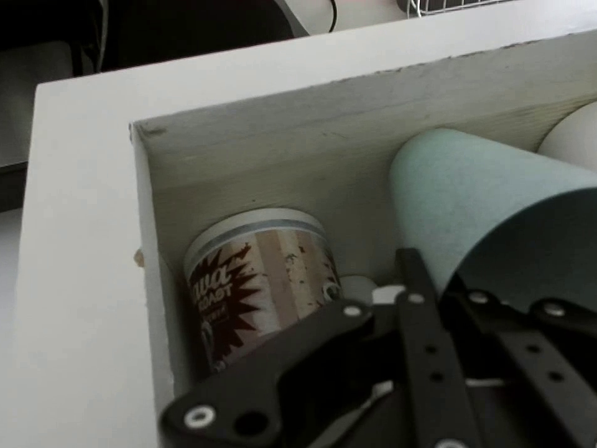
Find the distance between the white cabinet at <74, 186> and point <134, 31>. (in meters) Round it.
approximately 0.25 meters
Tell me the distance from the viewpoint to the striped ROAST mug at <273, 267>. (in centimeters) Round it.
approximately 24 centimeters
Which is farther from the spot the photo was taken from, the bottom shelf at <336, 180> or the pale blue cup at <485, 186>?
the bottom shelf
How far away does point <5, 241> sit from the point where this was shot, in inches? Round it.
approximately 22 inches
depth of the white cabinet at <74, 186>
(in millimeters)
approximately 177 millimeters
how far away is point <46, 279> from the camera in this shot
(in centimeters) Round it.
approximately 15 centimeters
